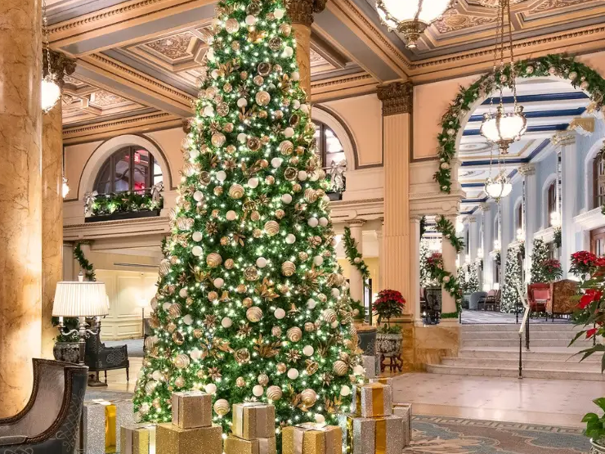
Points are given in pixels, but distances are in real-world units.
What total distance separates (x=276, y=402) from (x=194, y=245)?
1398 millimetres

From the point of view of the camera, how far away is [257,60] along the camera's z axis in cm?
560

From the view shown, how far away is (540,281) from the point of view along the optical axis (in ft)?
61.2

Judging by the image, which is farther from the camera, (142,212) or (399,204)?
(142,212)

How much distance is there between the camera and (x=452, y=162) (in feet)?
38.6

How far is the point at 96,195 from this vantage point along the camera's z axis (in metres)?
16.5

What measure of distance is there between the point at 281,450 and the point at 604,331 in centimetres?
313

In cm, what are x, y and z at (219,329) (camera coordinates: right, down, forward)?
(-65, 80, 539)

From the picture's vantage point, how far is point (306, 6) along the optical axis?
840 cm

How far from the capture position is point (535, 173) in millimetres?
23595

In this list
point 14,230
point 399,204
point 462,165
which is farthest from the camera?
point 462,165

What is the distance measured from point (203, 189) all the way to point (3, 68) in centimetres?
169

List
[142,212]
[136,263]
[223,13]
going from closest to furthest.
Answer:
[223,13], [142,212], [136,263]

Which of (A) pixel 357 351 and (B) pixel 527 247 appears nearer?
(A) pixel 357 351

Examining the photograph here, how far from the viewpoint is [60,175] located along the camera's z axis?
10687 millimetres

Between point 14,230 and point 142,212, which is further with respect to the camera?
point 142,212

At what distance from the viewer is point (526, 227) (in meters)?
24.0

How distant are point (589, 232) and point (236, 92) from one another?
15.0 metres

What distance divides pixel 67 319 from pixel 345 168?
567cm

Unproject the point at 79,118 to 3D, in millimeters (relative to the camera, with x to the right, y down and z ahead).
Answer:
(-5179, -2546, 15964)

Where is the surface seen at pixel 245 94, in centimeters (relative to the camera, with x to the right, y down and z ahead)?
(-47, -110, 560)

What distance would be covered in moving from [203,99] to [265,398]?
8.17ft

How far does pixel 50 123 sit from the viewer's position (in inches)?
422
